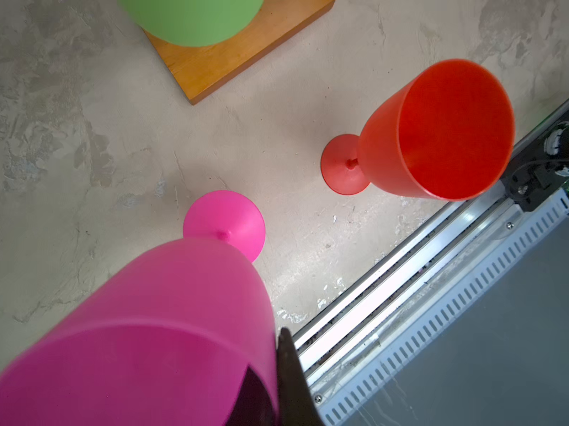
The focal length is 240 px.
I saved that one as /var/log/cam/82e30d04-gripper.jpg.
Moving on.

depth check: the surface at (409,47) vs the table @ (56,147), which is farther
the surface at (409,47)

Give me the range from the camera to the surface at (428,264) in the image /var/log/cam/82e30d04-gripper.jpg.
approx. 0.35 metres

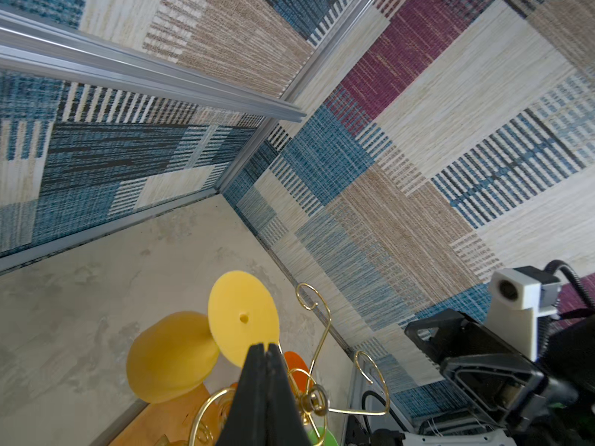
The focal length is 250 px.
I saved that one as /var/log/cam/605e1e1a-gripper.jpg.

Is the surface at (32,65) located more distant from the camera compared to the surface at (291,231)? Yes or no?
no

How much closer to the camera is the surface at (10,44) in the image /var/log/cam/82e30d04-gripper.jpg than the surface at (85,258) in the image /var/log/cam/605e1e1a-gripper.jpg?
0.18 metres

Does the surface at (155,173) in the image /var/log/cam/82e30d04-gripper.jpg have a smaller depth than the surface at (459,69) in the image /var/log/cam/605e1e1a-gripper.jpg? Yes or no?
yes

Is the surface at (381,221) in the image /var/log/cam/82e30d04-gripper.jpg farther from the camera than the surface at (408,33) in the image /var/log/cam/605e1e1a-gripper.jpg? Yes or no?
no

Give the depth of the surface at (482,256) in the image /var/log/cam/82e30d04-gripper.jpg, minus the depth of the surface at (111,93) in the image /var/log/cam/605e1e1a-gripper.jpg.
0.05 metres

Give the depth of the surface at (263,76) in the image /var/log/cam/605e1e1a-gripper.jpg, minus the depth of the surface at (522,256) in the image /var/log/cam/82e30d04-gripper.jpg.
0.20 metres

